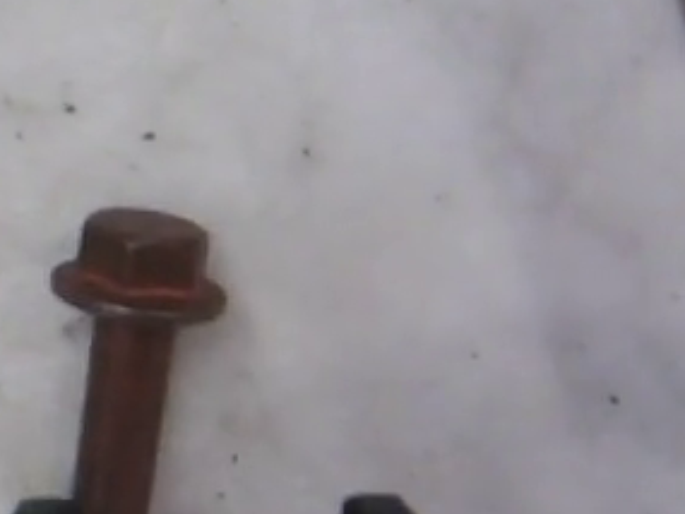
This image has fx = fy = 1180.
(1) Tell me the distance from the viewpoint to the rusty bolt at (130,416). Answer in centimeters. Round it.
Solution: 14 cm
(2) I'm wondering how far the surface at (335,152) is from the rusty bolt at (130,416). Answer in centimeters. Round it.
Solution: 4 cm
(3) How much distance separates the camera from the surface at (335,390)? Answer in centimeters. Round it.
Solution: 15 cm
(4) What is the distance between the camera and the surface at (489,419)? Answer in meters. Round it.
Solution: 0.16 m
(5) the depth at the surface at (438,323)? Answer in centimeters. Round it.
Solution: 15 cm
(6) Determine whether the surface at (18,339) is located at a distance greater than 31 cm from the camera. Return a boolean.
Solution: False
